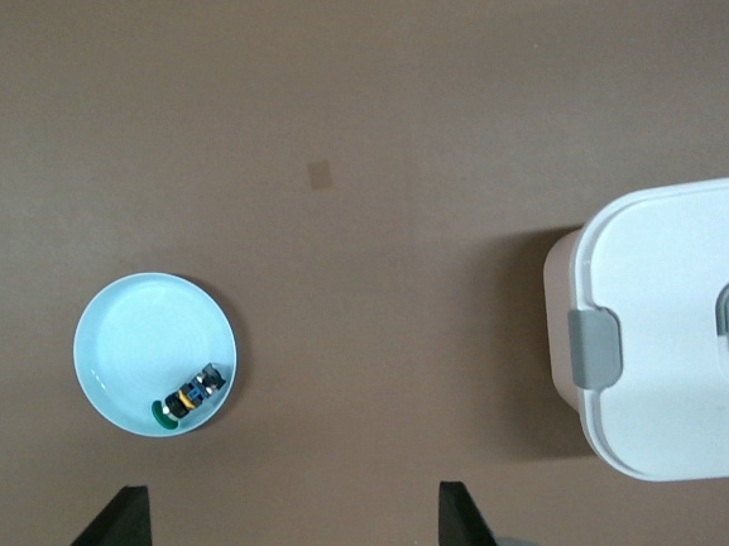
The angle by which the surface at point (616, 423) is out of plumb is 87°.
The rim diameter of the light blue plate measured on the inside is 172 millimeters.
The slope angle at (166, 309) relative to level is 1°.
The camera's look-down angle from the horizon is 89°.
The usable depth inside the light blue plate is 16 millimeters.
